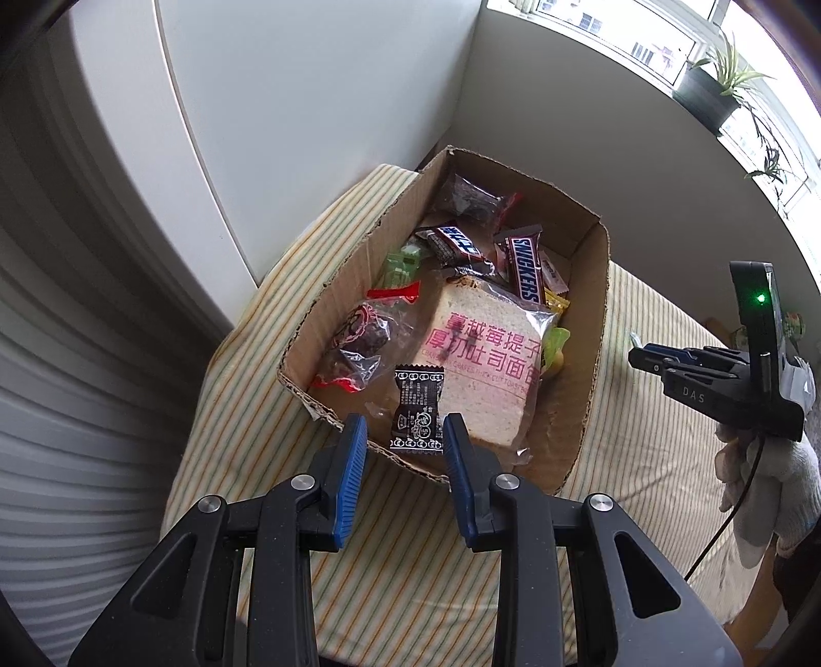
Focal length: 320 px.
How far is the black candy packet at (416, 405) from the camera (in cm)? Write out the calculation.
Actual size ≈ 4.9 cm
Edges: (415, 453), (418, 365)
Apparent size = √((418 - 415)² + (453 - 365)²) = 88 px
Distance = focal length × actual size / apparent size = 320 × 4.9 / 88 = 17.8 cm
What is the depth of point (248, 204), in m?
0.174
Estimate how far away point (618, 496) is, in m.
0.185
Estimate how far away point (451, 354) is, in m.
0.183
